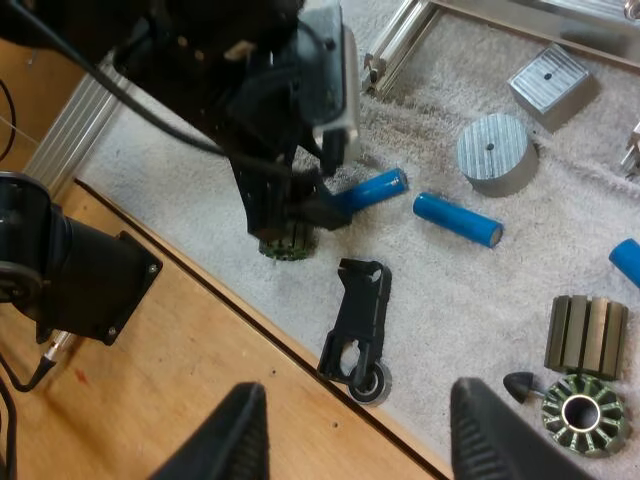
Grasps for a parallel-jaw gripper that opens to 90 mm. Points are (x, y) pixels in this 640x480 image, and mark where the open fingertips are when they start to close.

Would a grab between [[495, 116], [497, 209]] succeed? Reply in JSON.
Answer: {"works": true}

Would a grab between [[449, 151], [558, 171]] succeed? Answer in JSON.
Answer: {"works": false, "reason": "blocked"}

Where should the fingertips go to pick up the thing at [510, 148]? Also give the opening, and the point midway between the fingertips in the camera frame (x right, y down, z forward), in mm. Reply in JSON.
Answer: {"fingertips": [[499, 110], [501, 213]], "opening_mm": 81, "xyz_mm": [121, -63, 428]}

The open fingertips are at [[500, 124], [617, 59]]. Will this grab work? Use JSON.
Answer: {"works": false, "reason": "blocked"}

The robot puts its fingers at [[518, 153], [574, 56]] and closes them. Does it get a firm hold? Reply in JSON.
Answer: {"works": false, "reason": "blocked"}

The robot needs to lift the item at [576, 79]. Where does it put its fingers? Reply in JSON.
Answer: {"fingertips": [[498, 97], [617, 92]]}

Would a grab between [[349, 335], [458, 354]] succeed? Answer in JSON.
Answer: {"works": false, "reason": "finger_hits_object"}

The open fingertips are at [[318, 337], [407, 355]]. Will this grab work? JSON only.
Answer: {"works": true}

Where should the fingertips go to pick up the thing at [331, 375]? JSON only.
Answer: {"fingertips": [[311, 332], [412, 345]]}

